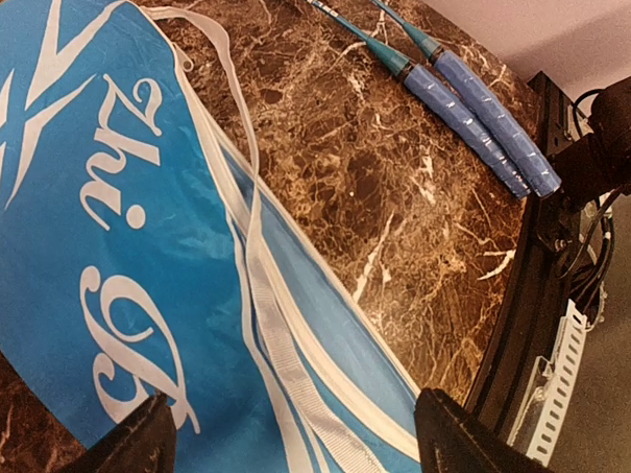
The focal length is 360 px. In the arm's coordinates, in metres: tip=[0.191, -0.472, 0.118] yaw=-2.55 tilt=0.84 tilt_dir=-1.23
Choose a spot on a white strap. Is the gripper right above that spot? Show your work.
White strap: at (280, 348)
Where the gripper would land: (252, 392)
Error right in the picture: about 0.015 m
Error up in the picture: about 0.024 m
Picture right, in the arm's axes = (cos(yaw), sin(yaw)) = (cos(-2.55), sin(-2.55)) = (-0.830, -0.558)
Picture up, in the arm's axes = (-sin(yaw), cos(yaw)) = (0.558, -0.830)
Move = error right * picture right + error up * picture up = 0.015 * (-0.830, -0.558) + 0.024 * (0.558, -0.830) = (0.001, -0.028) m
Target = tip + move = (0.191, -0.472) + (0.001, -0.028) = (0.192, -0.500) m
Distance to move = sqrt(0.001^2 + (-0.028)^2) = 0.028 m
Lined up (within 0.02 m)? 0.028 >= 0.02, so no
